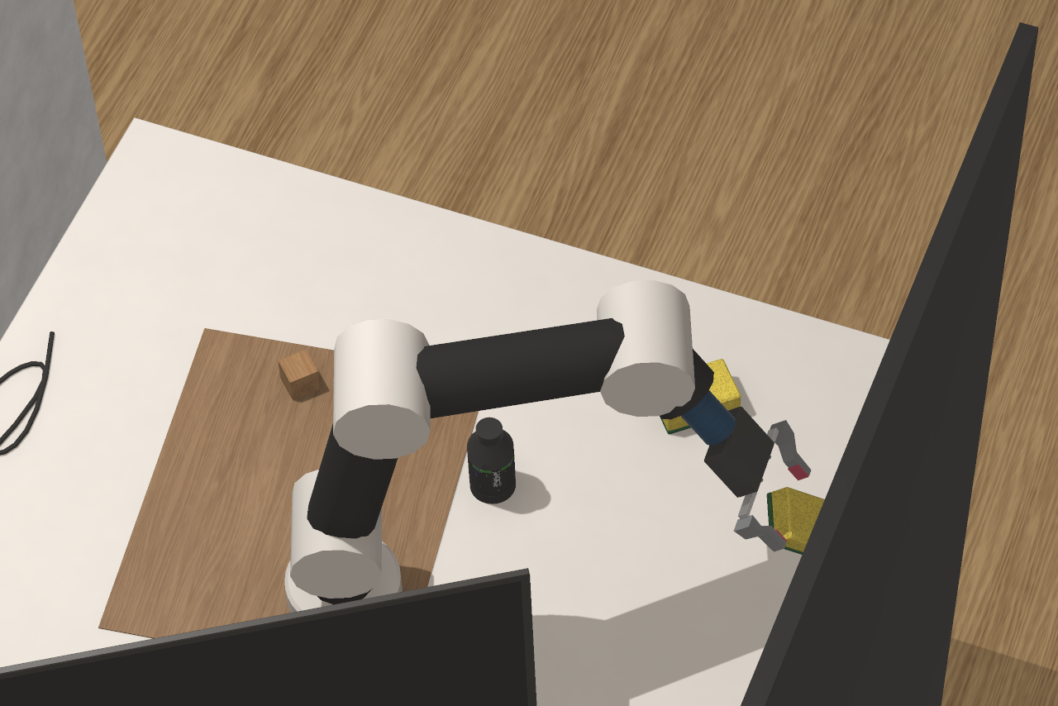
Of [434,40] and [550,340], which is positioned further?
[434,40]

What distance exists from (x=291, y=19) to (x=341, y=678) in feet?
7.611

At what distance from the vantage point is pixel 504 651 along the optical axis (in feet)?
10.578

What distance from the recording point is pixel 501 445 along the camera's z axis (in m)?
3.676

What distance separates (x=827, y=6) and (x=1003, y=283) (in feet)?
2.012

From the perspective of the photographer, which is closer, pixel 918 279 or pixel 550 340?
pixel 918 279

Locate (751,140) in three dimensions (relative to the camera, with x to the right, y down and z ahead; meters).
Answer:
(0.348, -0.333, 5.174)

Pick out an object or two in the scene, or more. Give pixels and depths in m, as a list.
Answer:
- bottle (491, 462): 3.679 m

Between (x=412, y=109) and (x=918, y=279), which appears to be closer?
(x=918, y=279)

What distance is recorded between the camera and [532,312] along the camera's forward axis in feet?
12.799

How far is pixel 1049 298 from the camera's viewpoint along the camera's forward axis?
16.328 feet

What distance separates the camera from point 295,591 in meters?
3.639

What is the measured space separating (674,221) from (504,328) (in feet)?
4.044

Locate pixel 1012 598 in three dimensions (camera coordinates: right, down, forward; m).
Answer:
(0.681, 0.346, 4.668)

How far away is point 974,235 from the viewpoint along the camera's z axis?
3.360 metres

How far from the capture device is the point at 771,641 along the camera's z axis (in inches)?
116.32

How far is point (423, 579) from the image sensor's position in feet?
12.090

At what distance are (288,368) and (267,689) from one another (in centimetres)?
69.8
